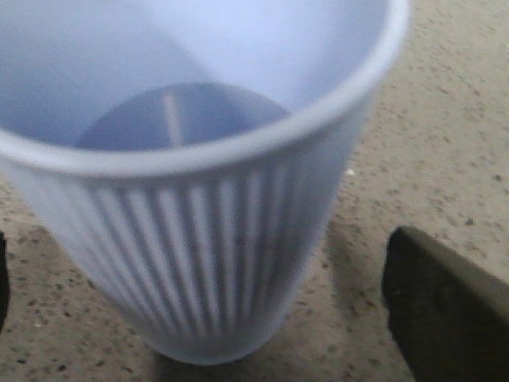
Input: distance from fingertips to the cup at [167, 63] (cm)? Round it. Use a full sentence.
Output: Measured from the fingertips, the cup at [167, 63] is 5 cm away.
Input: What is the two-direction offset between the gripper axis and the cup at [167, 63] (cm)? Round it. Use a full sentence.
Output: Aligning the claw with the cup at [167, 63] in the tool frame takes 1 cm to the left and 4 cm up.
